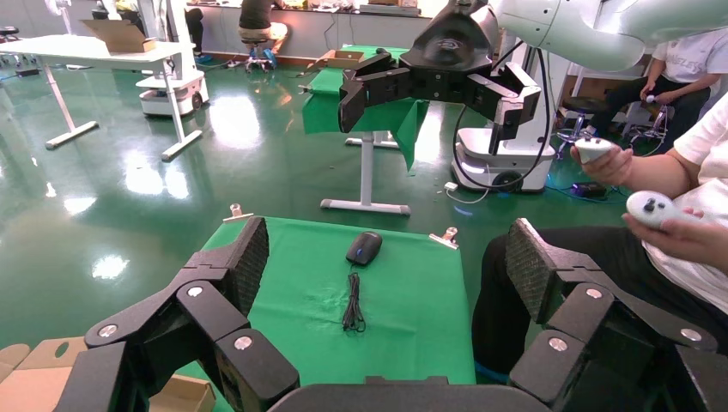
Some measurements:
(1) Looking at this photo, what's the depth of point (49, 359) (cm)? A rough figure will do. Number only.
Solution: 61
